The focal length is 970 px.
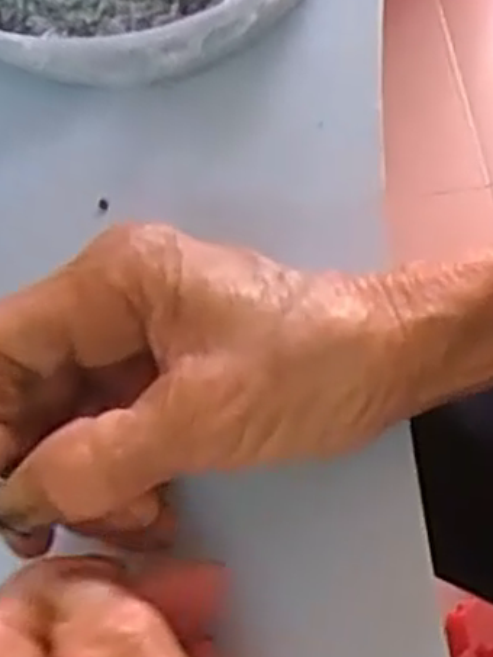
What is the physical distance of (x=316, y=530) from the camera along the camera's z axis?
0.284 meters

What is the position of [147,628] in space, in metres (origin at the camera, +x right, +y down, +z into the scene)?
(-0.020, 0.063, 0.209)

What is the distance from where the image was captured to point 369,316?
0.244 meters

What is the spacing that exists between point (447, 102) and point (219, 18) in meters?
0.985

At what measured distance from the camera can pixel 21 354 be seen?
24.9 centimetres

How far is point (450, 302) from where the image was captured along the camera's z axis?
0.251 meters

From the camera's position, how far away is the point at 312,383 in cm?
23.5

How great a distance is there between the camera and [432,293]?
253 millimetres

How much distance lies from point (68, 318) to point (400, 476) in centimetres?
10.9

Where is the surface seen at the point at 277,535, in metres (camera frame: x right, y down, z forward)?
(0.010, 0.060, 0.285)

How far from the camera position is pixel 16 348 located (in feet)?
0.815

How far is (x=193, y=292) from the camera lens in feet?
0.797

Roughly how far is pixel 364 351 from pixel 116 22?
0.641 feet

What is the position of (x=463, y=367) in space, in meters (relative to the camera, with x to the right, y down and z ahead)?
(0.060, 0.011, 0.265)

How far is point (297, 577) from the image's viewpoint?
0.280m
